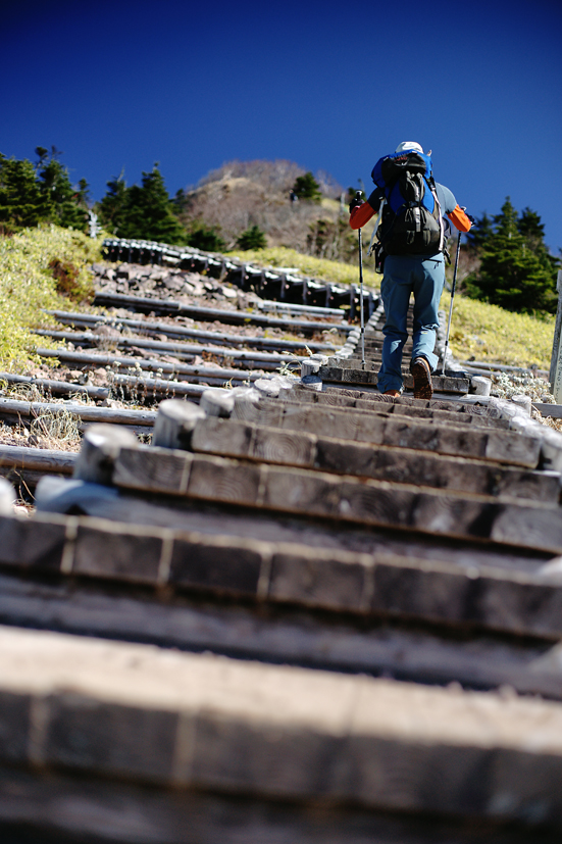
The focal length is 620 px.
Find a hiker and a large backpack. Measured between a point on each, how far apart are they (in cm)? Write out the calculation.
Hiker: at (410, 257), depth: about 414.0 cm
Large backpack: at (408, 205), depth: about 398.3 cm
Difference across the image: about 29.8 cm
Depth difference = 414.0 - 398.3 = 15.7 cm
Straight-line distance = sqrt(difference across the image^2 + depth difference^2) = sqrt(29.8^2 + 15.7^2) = 33.7 cm
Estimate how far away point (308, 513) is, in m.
2.175
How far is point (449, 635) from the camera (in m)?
1.846
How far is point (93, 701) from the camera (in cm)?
155.1
